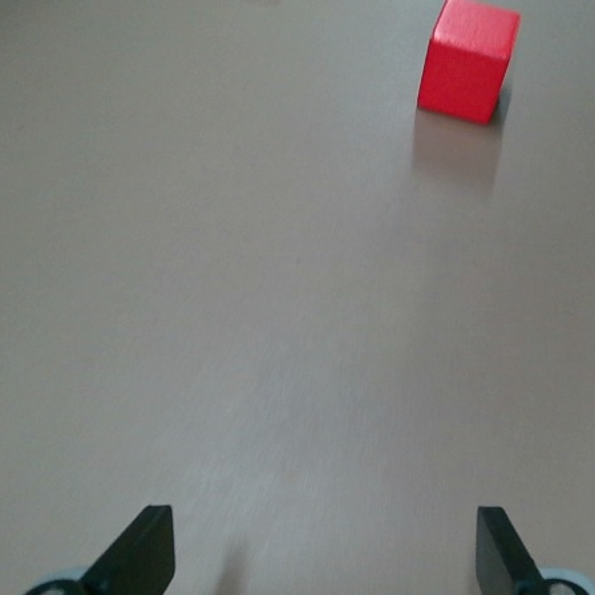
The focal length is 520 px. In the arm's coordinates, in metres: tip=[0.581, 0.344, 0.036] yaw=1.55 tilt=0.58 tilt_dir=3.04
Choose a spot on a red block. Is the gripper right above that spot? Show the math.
Red block: at (470, 45)
Where the gripper would land: (328, 532)
Gap right in the image ≈ 0.079 m
Gap up in the image ≈ 0.255 m
Image right, in the arm's axes = (cos(yaw), sin(yaw)) = (cos(1.55), sin(1.55)) = (0.021, 1.000)
Image up, in the arm's axes = (-sin(yaw), cos(yaw)) = (-1.000, 0.021)
Move = gap right × image right + gap up × image up = 0.079 × (0.021, 1.000) + 0.255 × (-1.000, 0.021) = (-0.253, 0.084) m
New position = tip + move = (0.581, 0.344) + (-0.253, 0.084) = (0.328, 0.428) m
Distance to move = √((-0.253)² + 0.084²) = 0.267 m
Lined up (within 0.02 m)? 0.267 ≥ 0.02, so no
